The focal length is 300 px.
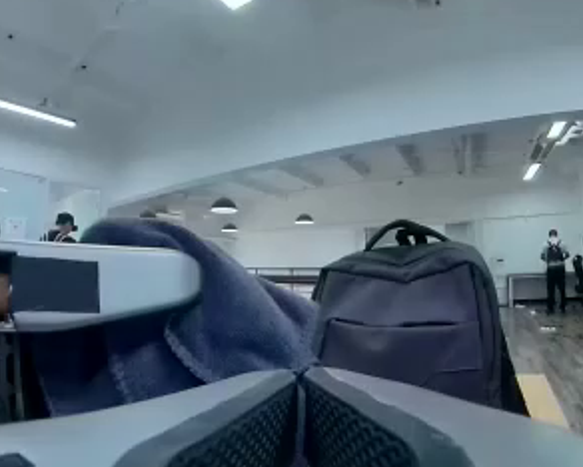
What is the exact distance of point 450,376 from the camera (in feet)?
1.118

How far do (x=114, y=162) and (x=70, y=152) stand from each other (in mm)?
775

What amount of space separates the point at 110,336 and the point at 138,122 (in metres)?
5.275

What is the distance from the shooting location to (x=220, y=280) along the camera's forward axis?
0.151 m

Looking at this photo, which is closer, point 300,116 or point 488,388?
point 488,388

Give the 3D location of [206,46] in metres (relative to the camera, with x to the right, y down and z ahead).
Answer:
(-1.013, -2.183, 3.138)

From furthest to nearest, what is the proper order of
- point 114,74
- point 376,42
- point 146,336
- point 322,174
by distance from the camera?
point 322,174 → point 114,74 → point 376,42 → point 146,336

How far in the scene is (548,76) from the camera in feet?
5.614

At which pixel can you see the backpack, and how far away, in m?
[412,308], 0.433 m

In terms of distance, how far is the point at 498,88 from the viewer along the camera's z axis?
1934 mm

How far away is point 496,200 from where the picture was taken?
504.4cm

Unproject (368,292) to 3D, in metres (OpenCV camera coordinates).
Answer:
(0.128, 0.099, 0.491)

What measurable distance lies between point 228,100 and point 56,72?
8.763ft

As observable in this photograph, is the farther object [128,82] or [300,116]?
[128,82]

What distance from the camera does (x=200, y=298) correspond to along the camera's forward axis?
0.145 m

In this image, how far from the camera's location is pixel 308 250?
5515 millimetres

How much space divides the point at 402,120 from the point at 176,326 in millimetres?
2626

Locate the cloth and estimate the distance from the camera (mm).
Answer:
[194, 312], 144 mm

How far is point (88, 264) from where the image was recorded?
108mm
